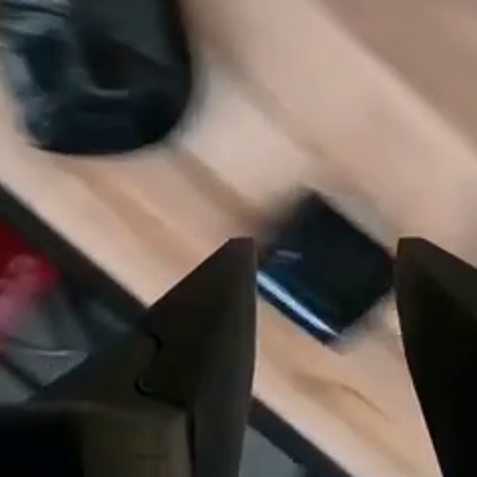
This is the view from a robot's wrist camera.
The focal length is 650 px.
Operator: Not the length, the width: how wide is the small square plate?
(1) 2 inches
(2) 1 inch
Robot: 1
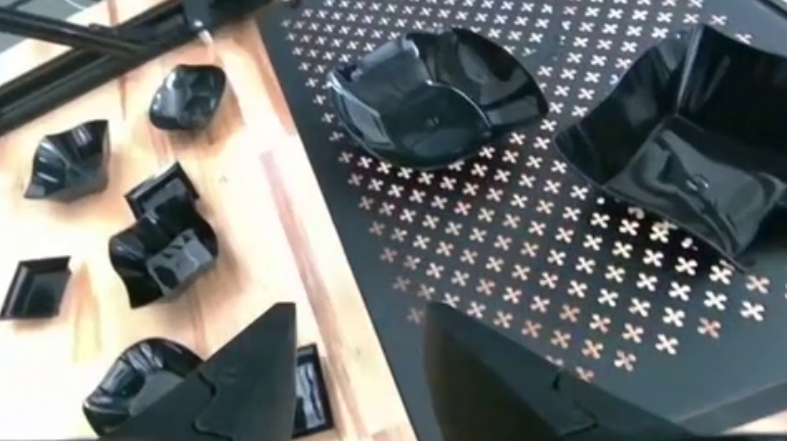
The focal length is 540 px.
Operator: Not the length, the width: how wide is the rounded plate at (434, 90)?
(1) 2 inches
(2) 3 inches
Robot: 2
